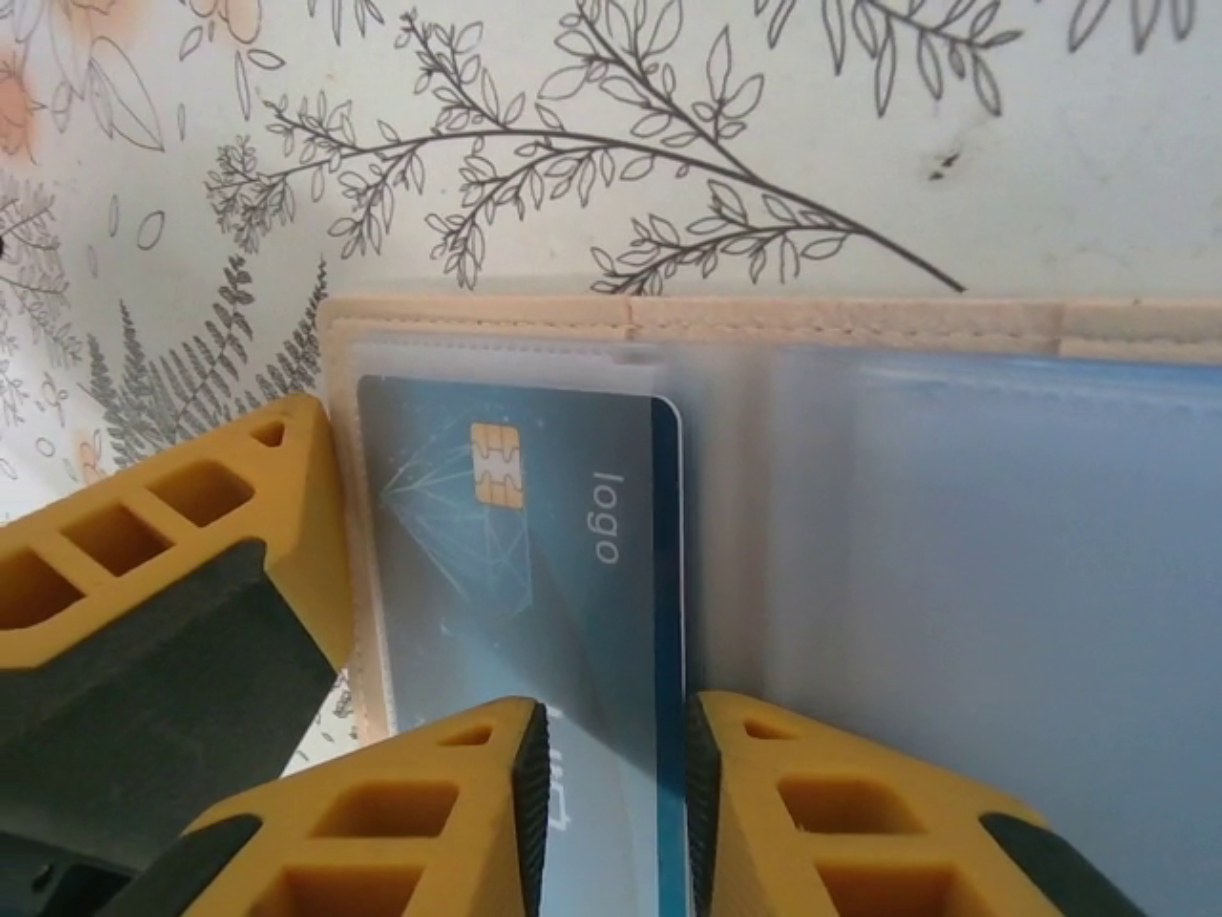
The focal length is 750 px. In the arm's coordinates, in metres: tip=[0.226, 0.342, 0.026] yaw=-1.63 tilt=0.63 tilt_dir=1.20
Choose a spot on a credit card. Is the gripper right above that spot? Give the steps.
Credit card: pixel (527, 505)
Where the gripper would land: (643, 707)
Offset right in the image: about -0.019 m
Offset up in the image: about 0.024 m
Image right, in the arm's axes = (cos(yaw), sin(yaw)) = (cos(-1.63), sin(-1.63)) = (-0.059, -0.998)
Image up, in the arm's axes = (-sin(yaw), cos(yaw)) = (0.998, -0.059)
Move = offset right * image right + offset up * image up = -0.019 * (-0.059, -0.998) + 0.024 * (0.998, -0.059) = (0.025, 0.018) m
Target = tip + move = (0.226, 0.342) + (0.025, 0.018) = (0.251, 0.360) m
Distance to move = sqrt(0.025^2 + 0.018^2) = 0.031 m
Lined up (within 0.02 m)? 0.031 >= 0.02, so no
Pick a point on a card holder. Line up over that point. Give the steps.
Card holder: pixel (951, 553)
Where the gripper would land: (643, 707)
Offset right in the image: about 0.034 m
Offset up in the image: about 0.030 m
Image right, in the arm's axes = (cos(yaw), sin(yaw)) = (cos(-1.63), sin(-1.63)) = (-0.059, -0.998)
Image up, in the arm's axes = (-sin(yaw), cos(yaw)) = (0.998, -0.059)
Move = offset right * image right + offset up * image up = 0.034 * (-0.059, -0.998) + 0.030 * (0.998, -0.059) = (0.028, -0.036) m
Target = tip + move = (0.226, 0.342) + (0.028, -0.036) = (0.254, 0.306) m
Distance to move = sqrt(0.028^2 + (-0.036)^2) = 0.046 m
Lined up before the move (within 0.02 m)? 0.046 >= 0.02, so no
